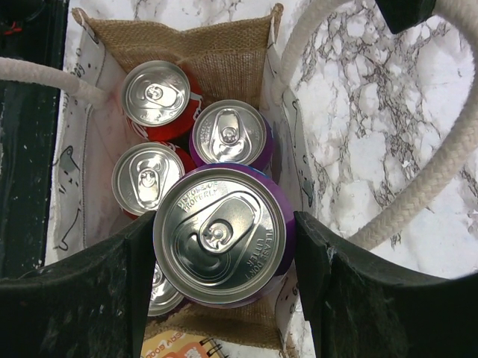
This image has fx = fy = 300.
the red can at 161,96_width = 2.3 in
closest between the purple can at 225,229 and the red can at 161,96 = the purple can
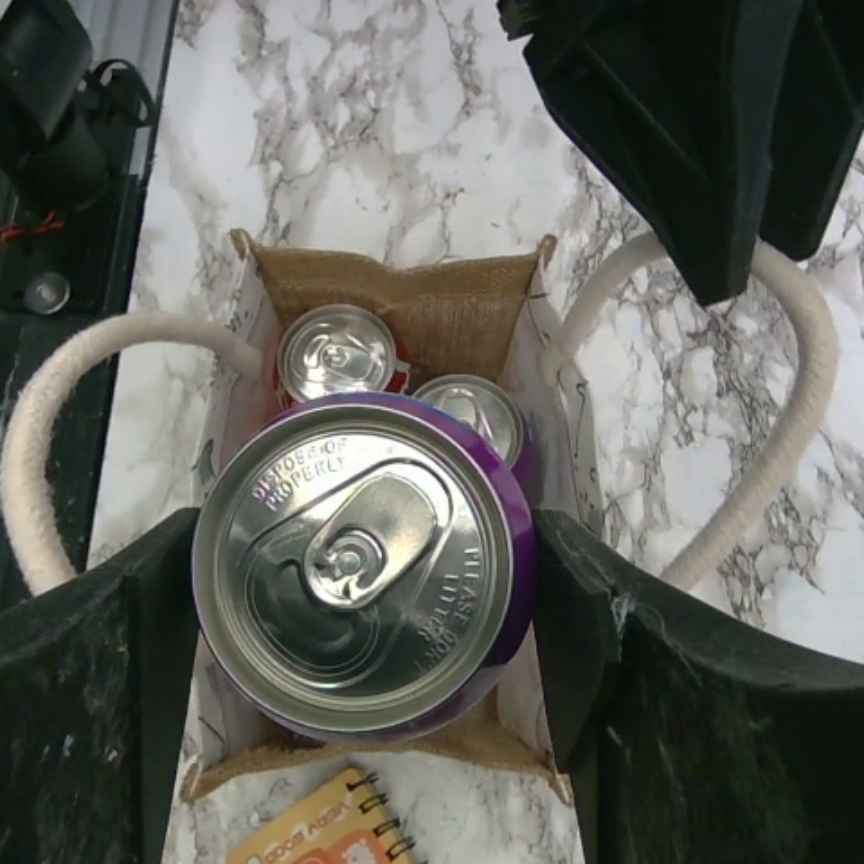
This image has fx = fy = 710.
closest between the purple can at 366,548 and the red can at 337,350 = the purple can
